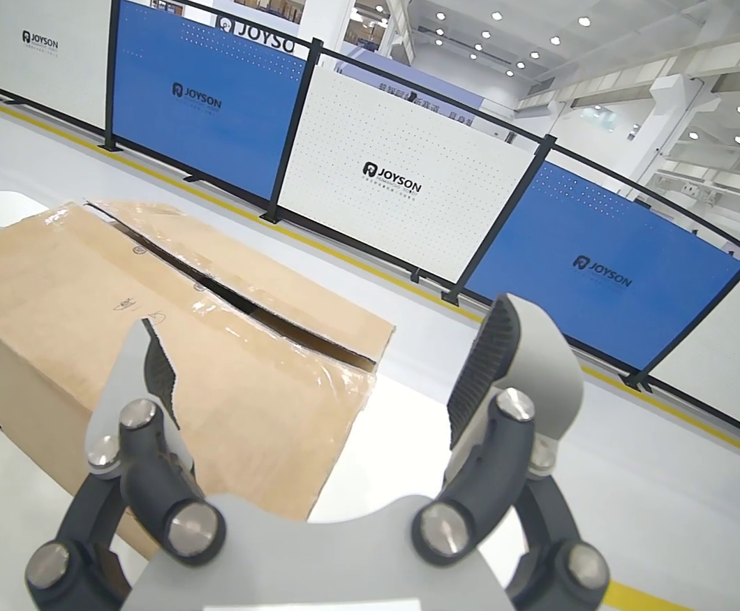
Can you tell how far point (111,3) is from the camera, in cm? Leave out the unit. 188.4
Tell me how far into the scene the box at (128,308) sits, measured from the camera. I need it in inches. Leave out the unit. 8.9
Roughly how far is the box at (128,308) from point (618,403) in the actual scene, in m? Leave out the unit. 2.688
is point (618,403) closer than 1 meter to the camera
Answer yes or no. no
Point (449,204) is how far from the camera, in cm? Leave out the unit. 225.2
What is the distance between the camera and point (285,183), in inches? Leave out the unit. 92.0
